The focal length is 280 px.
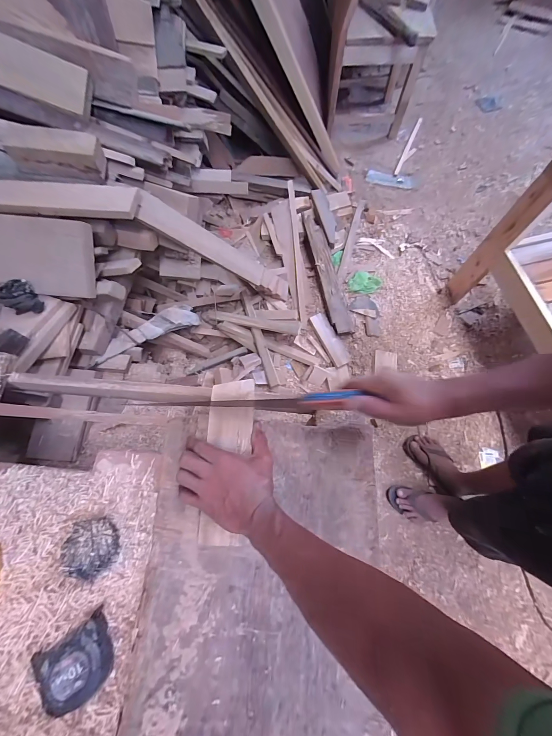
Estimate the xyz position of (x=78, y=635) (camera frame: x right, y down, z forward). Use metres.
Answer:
(-0.272, 0.366, 0.396)

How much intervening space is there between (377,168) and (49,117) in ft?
5.536

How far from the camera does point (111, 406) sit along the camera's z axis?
2.881 feet

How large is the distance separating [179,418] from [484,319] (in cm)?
147.0

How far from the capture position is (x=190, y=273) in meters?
1.106

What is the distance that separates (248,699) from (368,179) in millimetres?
2135

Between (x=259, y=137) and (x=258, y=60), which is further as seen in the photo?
(x=259, y=137)

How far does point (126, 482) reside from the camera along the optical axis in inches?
19.48

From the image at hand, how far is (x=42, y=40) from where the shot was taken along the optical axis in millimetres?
690

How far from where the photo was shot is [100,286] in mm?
768

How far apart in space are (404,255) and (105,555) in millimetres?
1660

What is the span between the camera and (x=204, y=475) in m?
0.412

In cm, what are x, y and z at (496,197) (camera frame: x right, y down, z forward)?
(127.2, -99.0, 155.9)

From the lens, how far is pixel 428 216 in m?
1.586

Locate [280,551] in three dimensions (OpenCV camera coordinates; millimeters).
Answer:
(6, 209, 326)

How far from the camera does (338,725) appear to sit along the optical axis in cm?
37.7

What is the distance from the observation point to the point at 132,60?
2.563 ft

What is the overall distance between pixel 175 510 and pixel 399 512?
971 mm

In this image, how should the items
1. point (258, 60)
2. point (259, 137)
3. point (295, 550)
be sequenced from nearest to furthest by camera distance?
1. point (295, 550)
2. point (258, 60)
3. point (259, 137)

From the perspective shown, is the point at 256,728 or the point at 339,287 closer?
the point at 256,728

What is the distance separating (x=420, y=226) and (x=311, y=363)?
43.39 inches

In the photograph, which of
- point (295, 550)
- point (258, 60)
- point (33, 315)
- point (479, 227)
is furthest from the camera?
point (479, 227)
